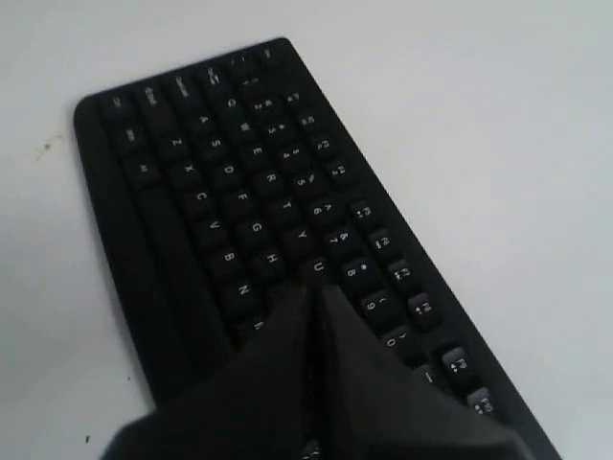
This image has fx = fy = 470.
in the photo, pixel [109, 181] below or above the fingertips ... above
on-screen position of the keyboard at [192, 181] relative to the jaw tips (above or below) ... above
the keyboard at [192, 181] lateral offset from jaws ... 0.061 m left
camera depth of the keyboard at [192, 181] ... 0.251 m
